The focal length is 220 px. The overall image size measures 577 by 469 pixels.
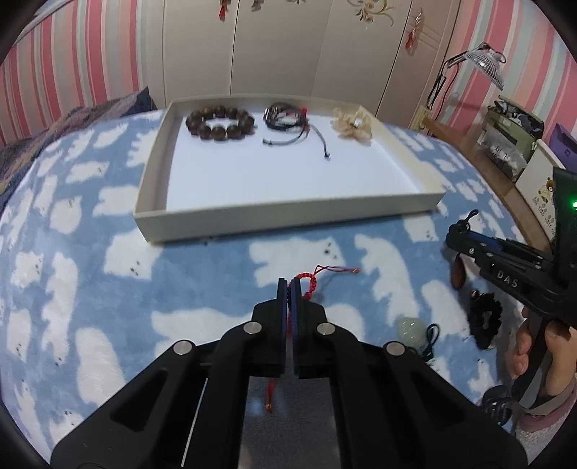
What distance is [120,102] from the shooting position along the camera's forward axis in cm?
83.4

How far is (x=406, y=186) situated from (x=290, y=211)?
7.73 inches

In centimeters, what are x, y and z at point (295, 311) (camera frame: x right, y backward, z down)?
(0.3, -9.3, 3.5)

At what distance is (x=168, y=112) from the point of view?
0.785 feet

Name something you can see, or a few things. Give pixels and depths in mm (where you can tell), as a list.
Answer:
- tray (288,223): 186 mm
- red cord (306,285)

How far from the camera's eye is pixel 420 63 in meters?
0.822

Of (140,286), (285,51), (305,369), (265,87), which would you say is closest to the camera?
(305,369)

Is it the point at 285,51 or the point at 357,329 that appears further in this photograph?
the point at 285,51

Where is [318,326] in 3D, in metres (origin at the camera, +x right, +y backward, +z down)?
(0.012, -0.079, 0.037)

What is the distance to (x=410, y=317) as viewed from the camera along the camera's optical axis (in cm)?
15.8

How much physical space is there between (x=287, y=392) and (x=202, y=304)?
8.2 centimetres

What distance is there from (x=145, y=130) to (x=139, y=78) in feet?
4.765

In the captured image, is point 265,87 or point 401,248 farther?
point 265,87

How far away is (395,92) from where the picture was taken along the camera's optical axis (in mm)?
973

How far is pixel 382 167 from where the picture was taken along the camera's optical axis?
0.950 feet

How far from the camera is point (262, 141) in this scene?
0.268 metres

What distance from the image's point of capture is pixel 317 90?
943mm

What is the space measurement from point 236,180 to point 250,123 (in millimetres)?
104
